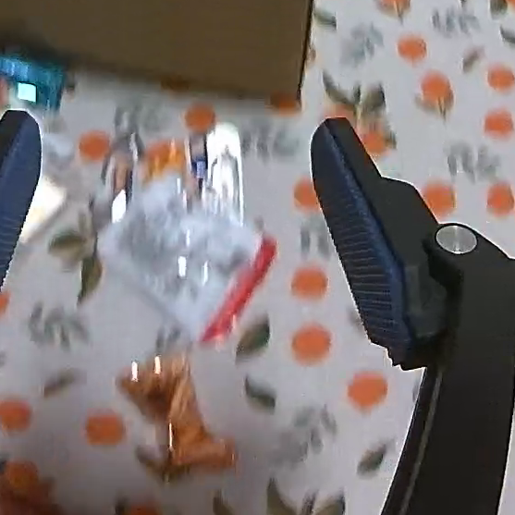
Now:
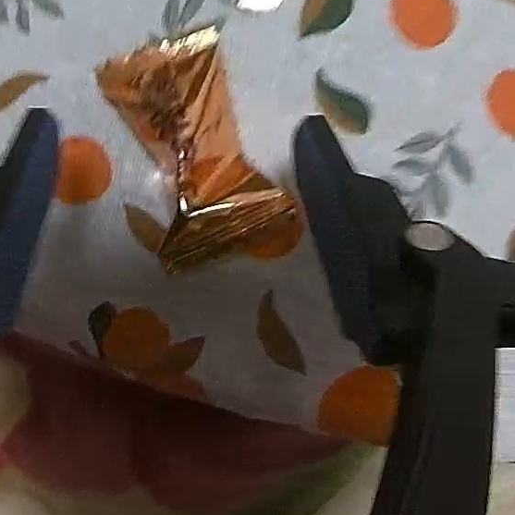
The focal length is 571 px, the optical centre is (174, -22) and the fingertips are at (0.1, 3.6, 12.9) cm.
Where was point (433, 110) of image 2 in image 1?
[314, 397]
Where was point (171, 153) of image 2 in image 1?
[163, 422]
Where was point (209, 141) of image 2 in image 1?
[184, 417]
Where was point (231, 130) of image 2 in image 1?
[196, 411]
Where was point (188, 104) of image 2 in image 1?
[172, 396]
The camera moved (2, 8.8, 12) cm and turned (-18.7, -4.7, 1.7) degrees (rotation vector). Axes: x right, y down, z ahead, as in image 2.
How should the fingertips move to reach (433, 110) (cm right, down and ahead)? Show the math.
In image 1: (314, 397)
Lens distortion: too large to triangulate
Depth: about 14.8 cm
Right of the camera: about 7.4 cm
Down from the camera: about 3.8 cm
Offset = (right, down, depth) - fingertips = (7.4, 3.8, 14.8) - (0.1, 3.6, 12.9) = (7.3, 0.2, 1.9) cm
Would the fingertips close on that exact spot? no
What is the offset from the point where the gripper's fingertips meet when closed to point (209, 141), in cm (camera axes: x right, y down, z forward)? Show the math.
In image 1: (184, 417)
Lens distortion: too large to triangulate
Depth: about 14.6 cm
Right of the camera = (x - centre x) * depth / focal length = (209 - 174) * 14.6 / 571 = 0.9 cm
Down from the camera = (y - centre y) * depth / focal length = (141 - (-22)) * 14.6 / 571 = 4.2 cm
Offset = (right, down, depth) - fingertips = (0.9, 4.2, 14.6) - (0.1, 3.6, 12.9) = (0.8, 0.6, 1.7) cm
Would the fingertips close on that exact spot? maybe
